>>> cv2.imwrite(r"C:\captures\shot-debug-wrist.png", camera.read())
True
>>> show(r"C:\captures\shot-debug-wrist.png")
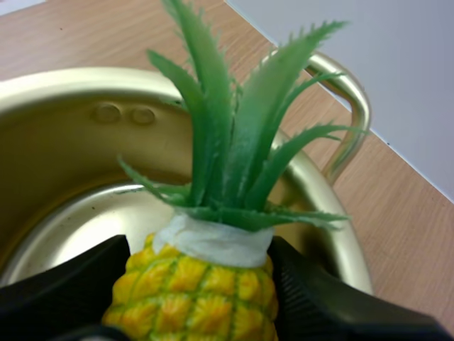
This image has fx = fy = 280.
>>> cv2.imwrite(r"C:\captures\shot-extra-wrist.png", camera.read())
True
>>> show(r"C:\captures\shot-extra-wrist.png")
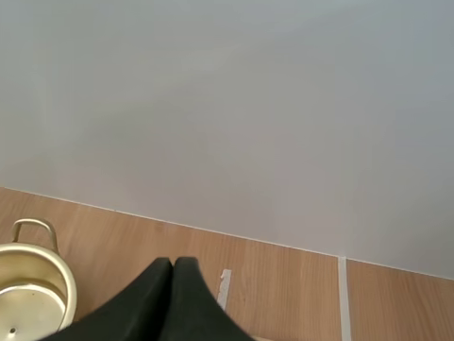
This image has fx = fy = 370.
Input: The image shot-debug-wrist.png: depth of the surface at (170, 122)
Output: The surface at (170, 122) sits about 125 mm away.
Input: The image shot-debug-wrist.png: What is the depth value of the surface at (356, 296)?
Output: About 68 mm.
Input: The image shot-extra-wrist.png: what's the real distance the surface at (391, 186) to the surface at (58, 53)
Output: I'd say 388 mm.
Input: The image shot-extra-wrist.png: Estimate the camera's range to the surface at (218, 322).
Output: 74 mm or so.
